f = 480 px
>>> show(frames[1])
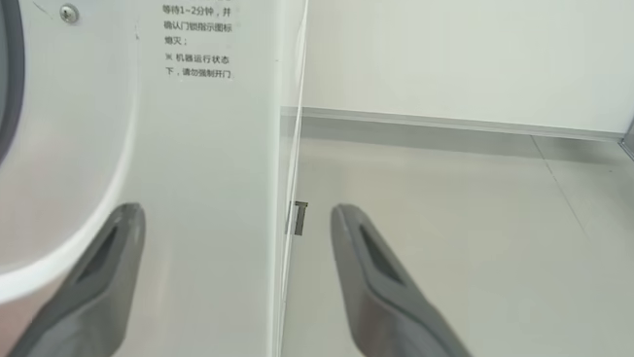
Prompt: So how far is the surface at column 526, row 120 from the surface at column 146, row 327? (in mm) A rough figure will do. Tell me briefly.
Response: ~824 mm

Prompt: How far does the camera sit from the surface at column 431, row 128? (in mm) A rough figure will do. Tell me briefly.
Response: 1096 mm or so.

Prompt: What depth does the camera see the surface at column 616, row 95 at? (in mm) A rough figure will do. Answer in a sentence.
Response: The camera is 918 mm from the surface at column 616, row 95.

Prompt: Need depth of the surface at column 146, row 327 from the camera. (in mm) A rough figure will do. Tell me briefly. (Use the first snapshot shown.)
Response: 311 mm.

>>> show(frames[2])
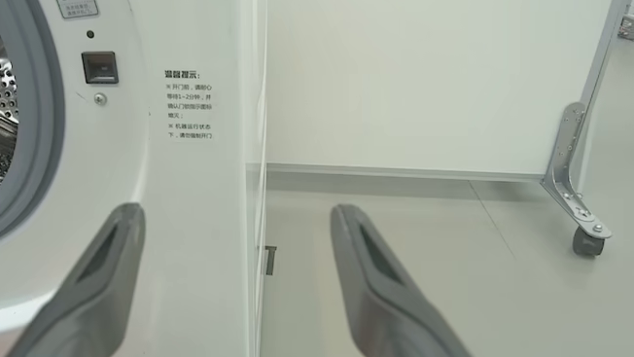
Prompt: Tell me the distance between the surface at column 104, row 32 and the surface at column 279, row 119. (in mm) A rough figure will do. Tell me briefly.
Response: 699 mm or so.

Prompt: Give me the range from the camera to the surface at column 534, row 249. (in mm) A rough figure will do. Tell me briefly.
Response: Close to 988 mm.

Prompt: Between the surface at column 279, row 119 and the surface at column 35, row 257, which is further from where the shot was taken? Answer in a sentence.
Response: The surface at column 279, row 119, it's more distant.

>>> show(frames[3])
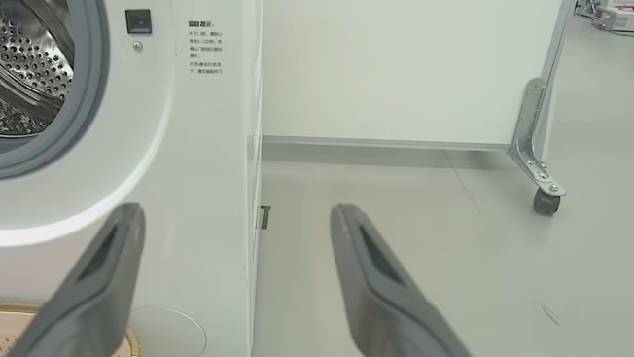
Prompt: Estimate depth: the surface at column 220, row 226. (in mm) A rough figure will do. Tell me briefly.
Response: Close to 500 mm.

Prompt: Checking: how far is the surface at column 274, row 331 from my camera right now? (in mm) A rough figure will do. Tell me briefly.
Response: Somewhere near 724 mm.

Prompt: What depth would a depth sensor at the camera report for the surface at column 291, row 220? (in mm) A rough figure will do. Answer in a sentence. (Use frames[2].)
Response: That's 1022 mm.

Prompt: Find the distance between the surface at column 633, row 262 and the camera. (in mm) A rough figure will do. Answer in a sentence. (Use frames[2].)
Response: That's 971 mm.

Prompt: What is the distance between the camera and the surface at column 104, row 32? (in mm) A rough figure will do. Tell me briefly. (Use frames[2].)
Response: 292 mm or so.

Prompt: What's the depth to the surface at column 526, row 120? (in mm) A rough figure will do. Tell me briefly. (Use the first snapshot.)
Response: 946 mm.

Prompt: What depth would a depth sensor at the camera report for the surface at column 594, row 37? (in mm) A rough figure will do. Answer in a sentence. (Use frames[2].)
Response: It's about 971 mm away.

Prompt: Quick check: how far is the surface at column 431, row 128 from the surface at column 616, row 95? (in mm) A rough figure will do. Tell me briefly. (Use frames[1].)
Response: About 316 mm apart.

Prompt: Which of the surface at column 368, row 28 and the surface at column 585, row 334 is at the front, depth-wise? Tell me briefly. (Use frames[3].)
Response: The surface at column 585, row 334, I think.

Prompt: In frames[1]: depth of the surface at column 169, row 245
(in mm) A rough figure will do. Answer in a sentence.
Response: I'd say 267 mm.

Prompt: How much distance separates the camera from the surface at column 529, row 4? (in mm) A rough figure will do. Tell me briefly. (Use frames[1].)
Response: Roughly 832 mm from the viewpoint.

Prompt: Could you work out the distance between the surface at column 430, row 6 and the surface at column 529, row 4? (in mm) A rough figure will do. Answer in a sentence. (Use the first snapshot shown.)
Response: It's about 148 mm.

